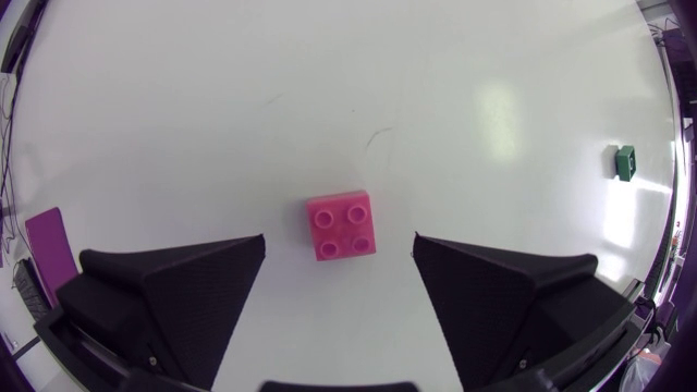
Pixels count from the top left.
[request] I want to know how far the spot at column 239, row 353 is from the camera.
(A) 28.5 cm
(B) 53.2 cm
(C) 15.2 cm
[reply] C
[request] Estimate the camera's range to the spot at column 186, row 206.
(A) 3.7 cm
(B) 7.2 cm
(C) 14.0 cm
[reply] C
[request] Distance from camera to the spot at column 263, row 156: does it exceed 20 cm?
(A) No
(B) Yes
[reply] A
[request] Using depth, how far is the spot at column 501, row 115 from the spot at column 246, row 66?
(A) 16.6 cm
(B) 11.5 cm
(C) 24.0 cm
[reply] A
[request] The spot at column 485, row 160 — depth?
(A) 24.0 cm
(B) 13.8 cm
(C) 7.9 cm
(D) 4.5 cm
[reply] B
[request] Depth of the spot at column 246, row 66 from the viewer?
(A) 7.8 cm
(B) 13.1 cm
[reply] B
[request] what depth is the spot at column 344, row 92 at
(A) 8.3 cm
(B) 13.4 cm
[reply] B
